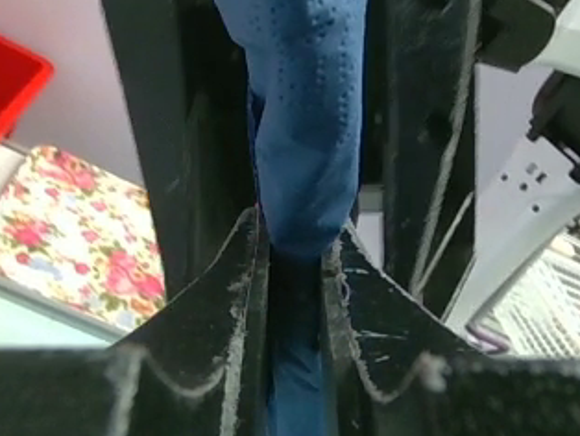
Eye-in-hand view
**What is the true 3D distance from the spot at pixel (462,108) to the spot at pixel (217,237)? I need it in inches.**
Close to 3 in.

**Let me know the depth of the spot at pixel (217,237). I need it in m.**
I'd say 0.20 m.

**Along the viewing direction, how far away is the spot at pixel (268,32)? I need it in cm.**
10 cm or so.

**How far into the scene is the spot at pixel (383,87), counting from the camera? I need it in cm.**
The depth is 18 cm.

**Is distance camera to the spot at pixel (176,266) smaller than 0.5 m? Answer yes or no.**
Yes

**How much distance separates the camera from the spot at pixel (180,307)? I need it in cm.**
It's 9 cm away.

